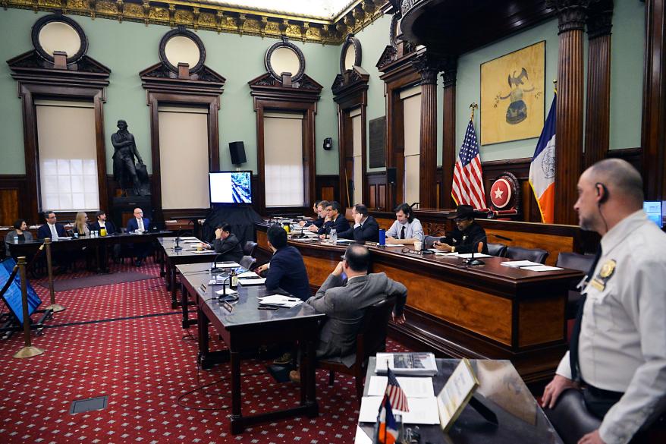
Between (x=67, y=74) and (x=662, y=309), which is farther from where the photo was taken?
(x=67, y=74)

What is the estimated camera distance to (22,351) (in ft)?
15.9

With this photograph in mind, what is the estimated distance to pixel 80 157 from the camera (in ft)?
36.0

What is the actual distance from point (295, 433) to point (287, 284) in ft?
4.36

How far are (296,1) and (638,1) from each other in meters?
8.86

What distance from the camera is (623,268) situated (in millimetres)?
1505

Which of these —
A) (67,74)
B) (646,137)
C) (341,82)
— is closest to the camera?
(646,137)

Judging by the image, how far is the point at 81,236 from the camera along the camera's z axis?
915 cm

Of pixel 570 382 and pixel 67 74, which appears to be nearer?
pixel 570 382

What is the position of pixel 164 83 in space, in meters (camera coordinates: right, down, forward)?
(-4.03, -3.32, 11.27)

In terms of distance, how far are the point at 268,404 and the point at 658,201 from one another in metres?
4.51

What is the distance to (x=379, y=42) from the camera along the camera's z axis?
427 inches

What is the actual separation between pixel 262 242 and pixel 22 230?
172 inches

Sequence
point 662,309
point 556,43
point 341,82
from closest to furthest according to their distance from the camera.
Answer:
point 662,309
point 556,43
point 341,82

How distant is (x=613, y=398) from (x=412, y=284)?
132 inches

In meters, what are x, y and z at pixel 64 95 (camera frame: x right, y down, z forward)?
(-6.05, -2.85, 10.61)

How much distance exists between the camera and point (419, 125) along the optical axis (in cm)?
993

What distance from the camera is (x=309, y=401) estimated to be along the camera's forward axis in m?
3.46

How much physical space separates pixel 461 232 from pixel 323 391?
100 inches

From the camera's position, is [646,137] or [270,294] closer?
[270,294]

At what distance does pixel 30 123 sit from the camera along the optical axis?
10344mm

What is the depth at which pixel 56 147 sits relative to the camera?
10.8m

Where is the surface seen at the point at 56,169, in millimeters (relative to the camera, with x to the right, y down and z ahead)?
(-6357, -1203, 10844)
